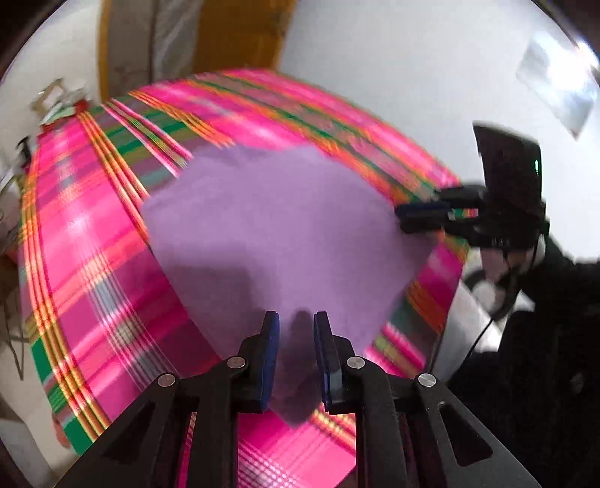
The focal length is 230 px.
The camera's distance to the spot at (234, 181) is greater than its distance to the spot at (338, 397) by 141 mm.
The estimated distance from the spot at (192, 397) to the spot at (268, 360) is 34 mm.
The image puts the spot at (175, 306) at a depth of 153 mm.
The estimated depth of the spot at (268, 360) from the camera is 86 mm.
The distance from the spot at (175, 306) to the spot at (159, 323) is 18 mm.
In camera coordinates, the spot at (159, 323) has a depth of 143 mm.
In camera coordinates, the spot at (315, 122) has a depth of 381 mm.
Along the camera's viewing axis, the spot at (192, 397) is 63 mm out.
